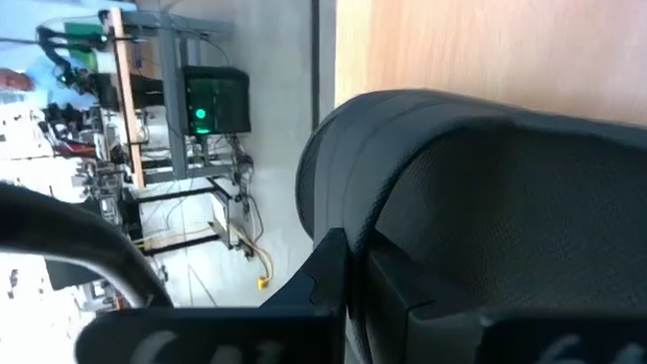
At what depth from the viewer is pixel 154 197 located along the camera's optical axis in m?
2.720

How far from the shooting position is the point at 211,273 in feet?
12.218

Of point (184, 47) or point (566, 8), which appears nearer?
point (566, 8)

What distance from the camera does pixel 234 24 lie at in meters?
2.549

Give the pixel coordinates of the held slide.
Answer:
[488, 192]

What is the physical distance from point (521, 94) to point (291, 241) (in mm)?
2189

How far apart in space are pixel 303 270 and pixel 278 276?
100.03 inches

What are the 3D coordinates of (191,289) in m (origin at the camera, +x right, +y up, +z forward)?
(-1.648, -1.342, 4.187)

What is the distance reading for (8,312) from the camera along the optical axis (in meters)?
3.815

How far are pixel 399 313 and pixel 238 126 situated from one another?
2.576 metres

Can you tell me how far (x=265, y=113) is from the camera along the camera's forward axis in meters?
2.319

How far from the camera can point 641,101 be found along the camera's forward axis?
106 mm

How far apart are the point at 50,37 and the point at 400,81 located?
3010mm

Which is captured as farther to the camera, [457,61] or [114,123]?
[114,123]

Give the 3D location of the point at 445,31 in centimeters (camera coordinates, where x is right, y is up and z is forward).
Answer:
(5.6, 7.0, 15.7)

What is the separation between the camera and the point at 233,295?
3.272 m

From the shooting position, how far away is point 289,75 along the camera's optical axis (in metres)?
2.016

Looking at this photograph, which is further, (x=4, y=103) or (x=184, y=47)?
(x=4, y=103)
